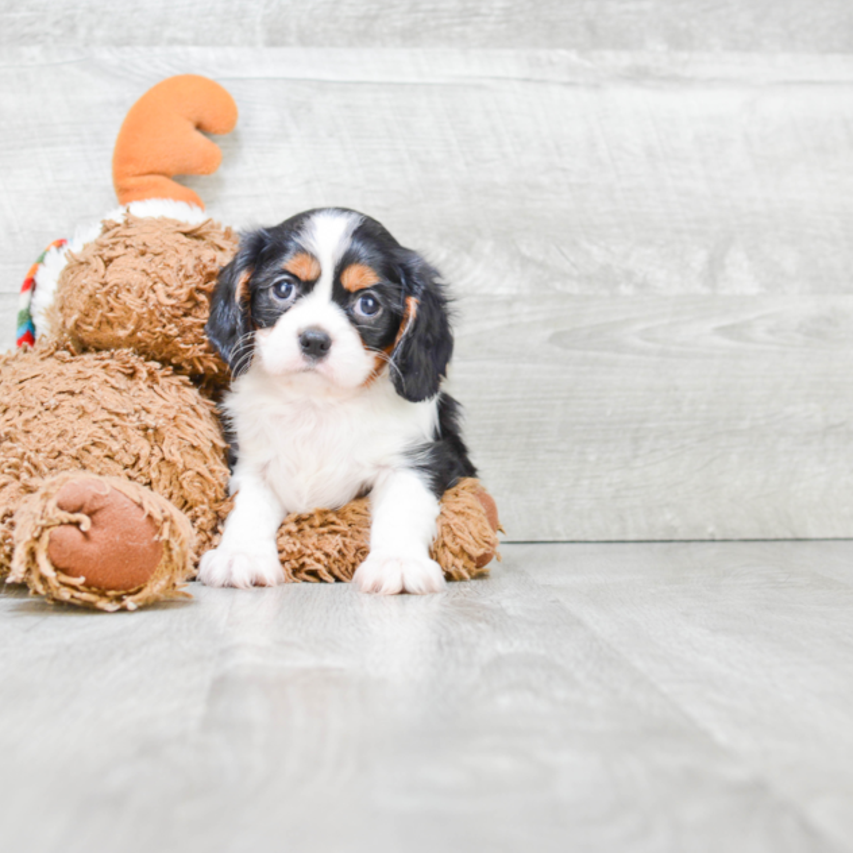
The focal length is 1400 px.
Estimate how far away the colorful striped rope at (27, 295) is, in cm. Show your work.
Opposite edges: (53, 240), (19, 346)
Physical size ≈ 6.4 cm
Size in the image = sqrt((53 - 19)^2 + (346 - 240)^2) = 111 px
Distance = focal length * physical size / size in the image = 1400 * 6.4 / 111 = 80.7 cm
